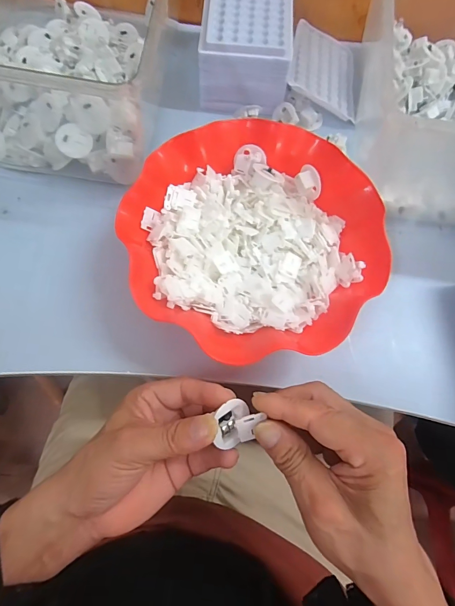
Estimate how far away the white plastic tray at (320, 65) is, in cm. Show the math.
Edges: (301, 19), (353, 123)
Real size ≈ 14.0 cm
Size in the image = √((353 - 301)² + (123 - 19)²) = 116 px
Focal length ≈ 350 px
Depth = focal length · real size / size in the image = 350 · 14.0 / 116 = 42.2 cm
